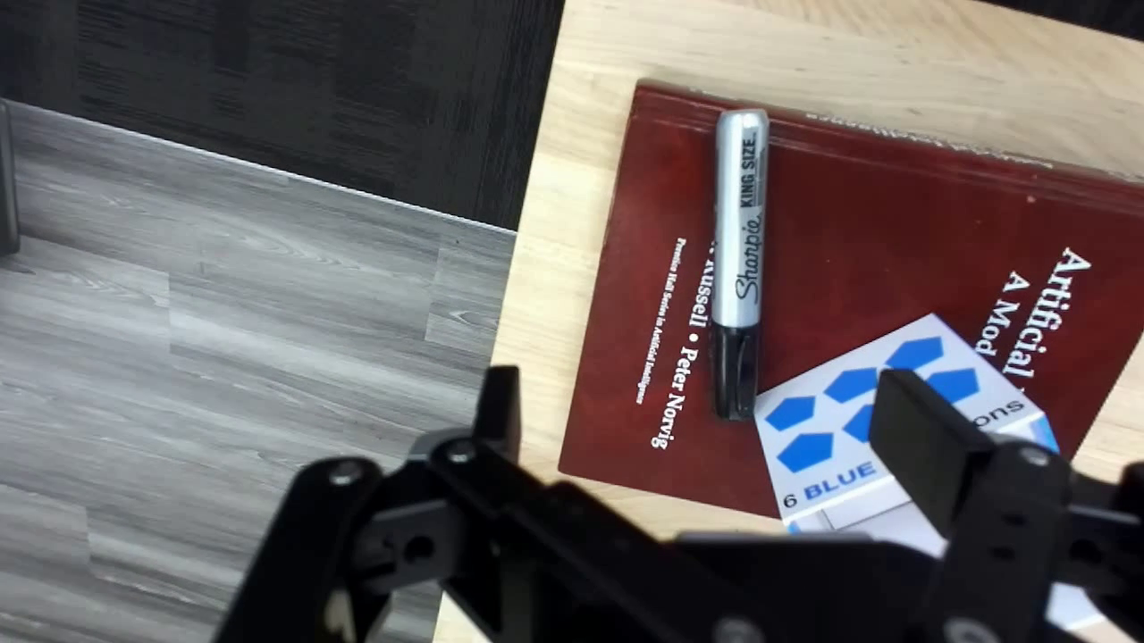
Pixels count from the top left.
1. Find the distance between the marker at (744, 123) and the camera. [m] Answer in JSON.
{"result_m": 0.256}
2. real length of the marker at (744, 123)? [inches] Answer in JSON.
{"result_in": 5.4}
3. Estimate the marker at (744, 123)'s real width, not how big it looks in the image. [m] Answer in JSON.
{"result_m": 0.020}
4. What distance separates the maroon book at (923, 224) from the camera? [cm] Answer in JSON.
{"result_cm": 28.2}
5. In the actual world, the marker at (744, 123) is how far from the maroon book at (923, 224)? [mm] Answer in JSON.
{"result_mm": 94}
